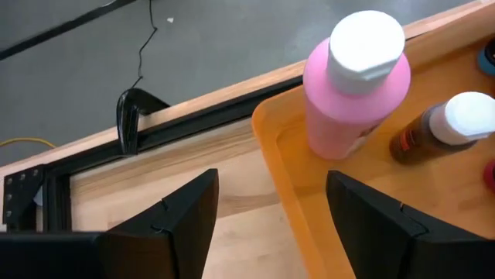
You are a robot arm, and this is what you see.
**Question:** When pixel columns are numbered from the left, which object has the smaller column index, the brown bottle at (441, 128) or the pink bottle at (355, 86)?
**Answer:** the pink bottle

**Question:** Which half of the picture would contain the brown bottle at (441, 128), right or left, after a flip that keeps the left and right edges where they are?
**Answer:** right

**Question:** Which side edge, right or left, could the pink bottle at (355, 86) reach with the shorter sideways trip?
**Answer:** right

